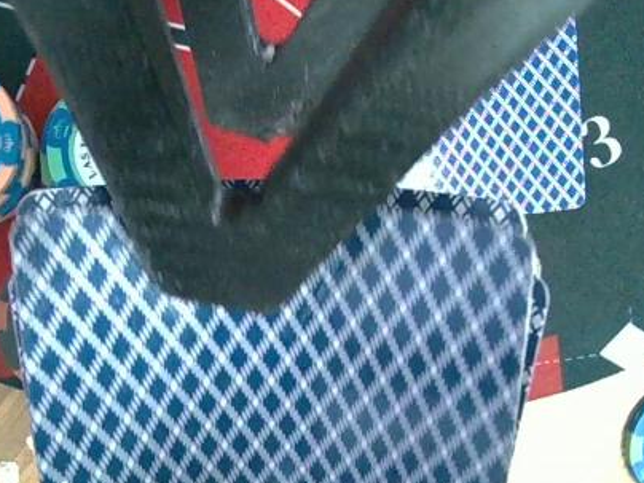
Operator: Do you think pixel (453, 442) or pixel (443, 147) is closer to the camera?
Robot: Pixel (453, 442).
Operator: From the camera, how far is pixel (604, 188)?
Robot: 18.3 centimeters.
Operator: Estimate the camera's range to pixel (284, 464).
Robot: 6.9 centimeters.
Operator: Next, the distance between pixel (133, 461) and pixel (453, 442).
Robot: 3.6 centimeters.
